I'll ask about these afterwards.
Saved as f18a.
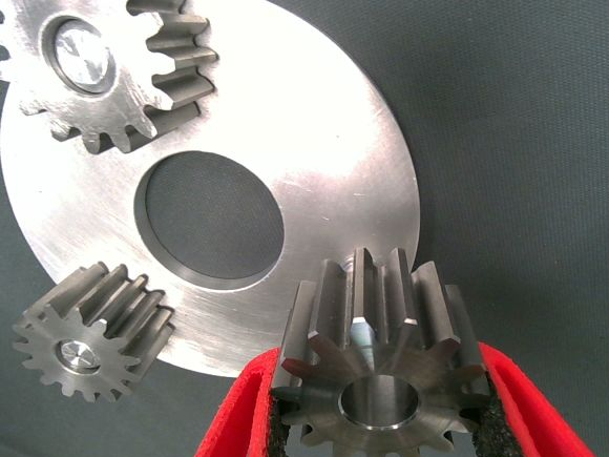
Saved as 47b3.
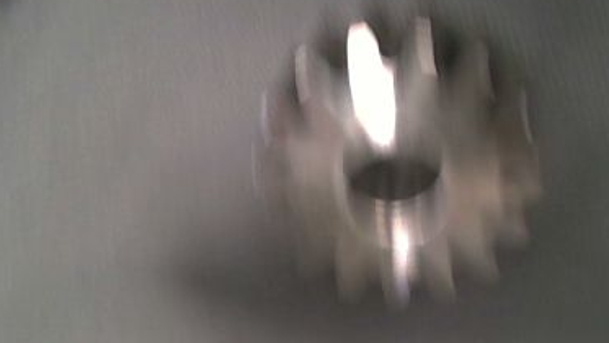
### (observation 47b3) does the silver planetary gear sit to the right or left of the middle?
Right.

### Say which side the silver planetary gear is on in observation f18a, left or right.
Left.

